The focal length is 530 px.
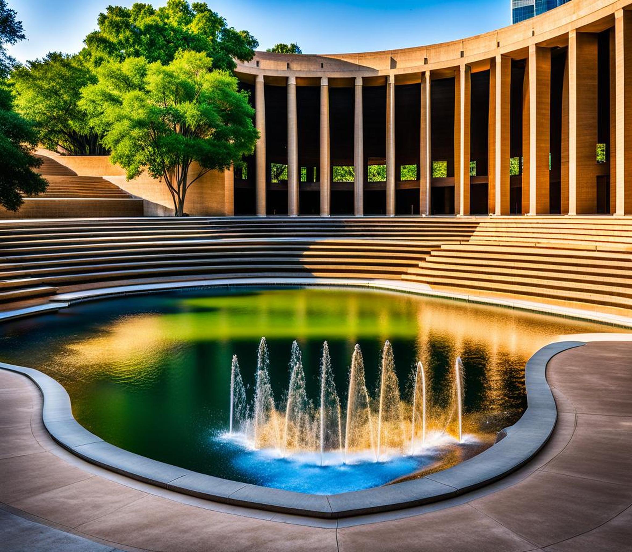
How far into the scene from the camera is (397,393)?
289 inches

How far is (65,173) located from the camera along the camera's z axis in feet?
109

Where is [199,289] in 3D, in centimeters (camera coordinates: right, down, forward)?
(-379, 42, 1741)

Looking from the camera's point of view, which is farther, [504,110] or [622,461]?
[504,110]

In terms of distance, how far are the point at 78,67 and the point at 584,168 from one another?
112 ft

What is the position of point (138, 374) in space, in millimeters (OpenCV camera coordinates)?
(-2682, 1500, 8094)

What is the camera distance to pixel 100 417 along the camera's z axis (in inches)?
249

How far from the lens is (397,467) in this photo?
5.12 metres

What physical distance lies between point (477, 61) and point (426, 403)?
29.3 metres

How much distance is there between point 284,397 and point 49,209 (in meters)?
24.0

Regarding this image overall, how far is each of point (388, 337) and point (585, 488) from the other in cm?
660

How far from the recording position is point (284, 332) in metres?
11.1

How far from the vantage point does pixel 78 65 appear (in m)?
39.1

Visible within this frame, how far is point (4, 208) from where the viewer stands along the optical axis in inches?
1005

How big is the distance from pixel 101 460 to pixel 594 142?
25.7 meters

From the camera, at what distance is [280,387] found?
755cm

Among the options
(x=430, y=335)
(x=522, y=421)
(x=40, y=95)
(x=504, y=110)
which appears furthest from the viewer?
(x=40, y=95)

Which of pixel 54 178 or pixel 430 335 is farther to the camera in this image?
pixel 54 178

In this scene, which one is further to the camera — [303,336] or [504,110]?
[504,110]

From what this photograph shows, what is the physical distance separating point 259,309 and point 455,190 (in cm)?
2611

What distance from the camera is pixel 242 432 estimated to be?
5.99 m

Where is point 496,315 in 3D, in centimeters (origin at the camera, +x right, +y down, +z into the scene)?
(436, 94, 1288)

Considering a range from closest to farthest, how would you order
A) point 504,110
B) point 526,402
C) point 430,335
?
point 526,402, point 430,335, point 504,110
